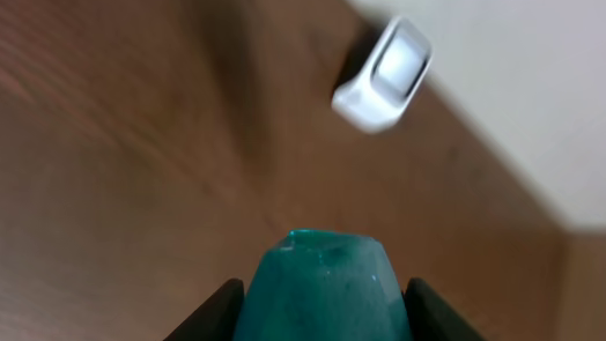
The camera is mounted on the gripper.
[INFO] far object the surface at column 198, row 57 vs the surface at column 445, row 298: The surface at column 445, row 298.
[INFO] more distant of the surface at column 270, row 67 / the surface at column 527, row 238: The surface at column 527, row 238.
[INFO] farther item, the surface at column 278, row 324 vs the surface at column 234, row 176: The surface at column 234, row 176.
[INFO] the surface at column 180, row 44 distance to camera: 0.397 meters.
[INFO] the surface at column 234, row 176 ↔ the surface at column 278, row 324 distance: 0.353 meters.
